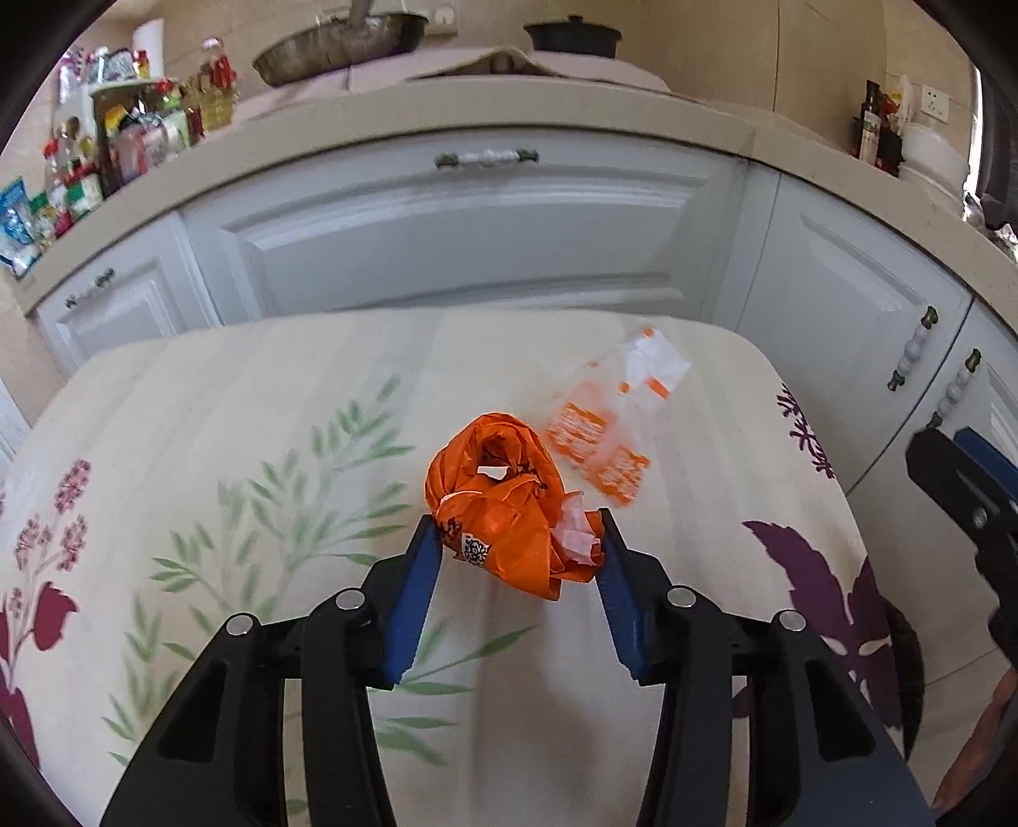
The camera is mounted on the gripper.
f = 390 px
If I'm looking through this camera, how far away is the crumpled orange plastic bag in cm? 10.1 cm
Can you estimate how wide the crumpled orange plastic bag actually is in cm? 5.1 cm
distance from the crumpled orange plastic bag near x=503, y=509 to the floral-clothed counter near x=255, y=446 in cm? 15.1 cm
